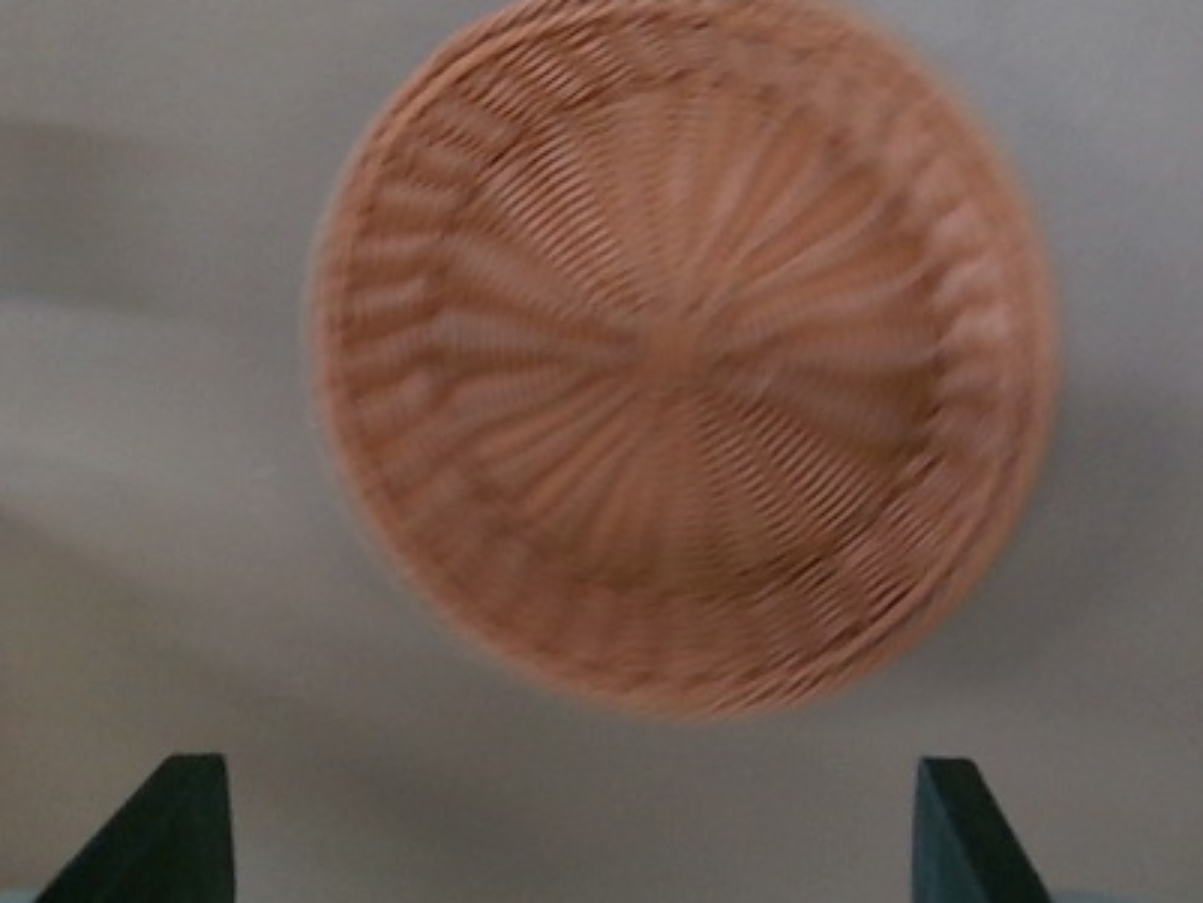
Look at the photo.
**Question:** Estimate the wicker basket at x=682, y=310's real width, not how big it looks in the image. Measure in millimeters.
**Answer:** I'd put it at 289 mm.

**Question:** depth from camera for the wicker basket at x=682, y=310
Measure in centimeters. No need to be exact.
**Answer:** The wicker basket at x=682, y=310 sits about 49 cm away.

